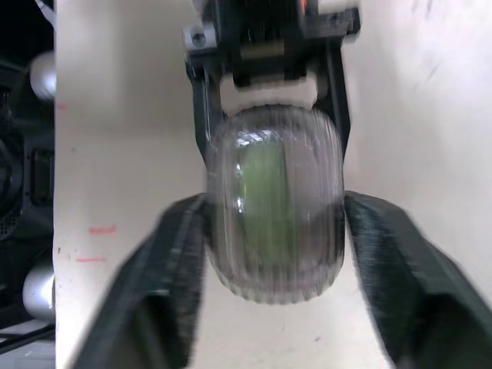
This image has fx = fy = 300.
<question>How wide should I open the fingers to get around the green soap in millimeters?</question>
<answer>Around 14 millimeters, I'd say.</answer>
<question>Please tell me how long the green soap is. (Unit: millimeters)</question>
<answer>38 millimeters end to end.</answer>
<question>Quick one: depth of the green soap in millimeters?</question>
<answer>Roughly 91 millimeters.</answer>
